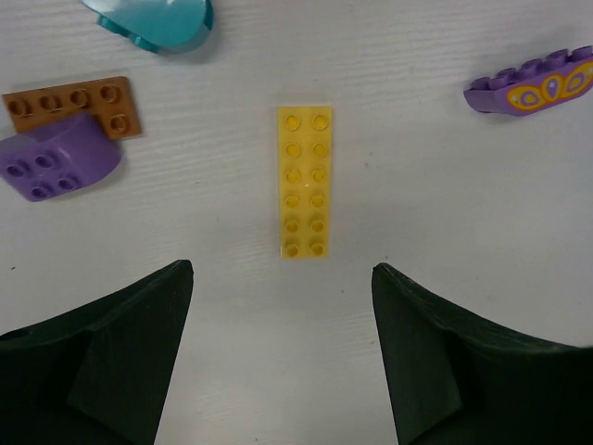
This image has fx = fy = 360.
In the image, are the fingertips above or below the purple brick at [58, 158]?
below
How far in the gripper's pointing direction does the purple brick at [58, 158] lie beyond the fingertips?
6.1 centimetres
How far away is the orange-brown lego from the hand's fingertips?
13.6 centimetres
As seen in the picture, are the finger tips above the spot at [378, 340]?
yes
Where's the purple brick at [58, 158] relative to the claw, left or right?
left
